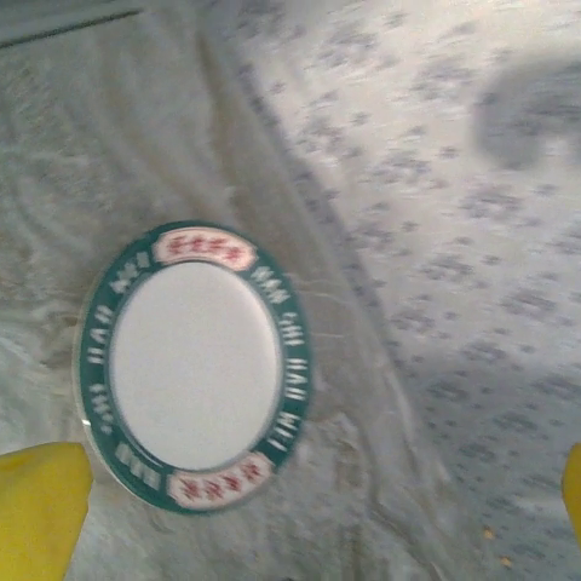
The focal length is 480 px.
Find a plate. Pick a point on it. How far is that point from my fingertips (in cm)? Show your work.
Where the fingertips would meet: pixel (326, 469), depth ~ 9.3 cm
Plate: pixel (194, 381), depth ~ 34.2 cm
Ahead = object depth - fingertip depth = 34.2 - 9.3 = 24.9 cm
Right of the fingertips ~ -9.1 cm
Down from the fingertips ~ 3.0 cm
Straight-line distance = sqrt(ahead**2 + right**2 + down**2) = sqrt(24.9**2 + (-9.1)**2 + 3.0**2) = 26.7 cm
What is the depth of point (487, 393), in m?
0.572
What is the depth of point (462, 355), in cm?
55.2
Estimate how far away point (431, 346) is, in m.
0.566
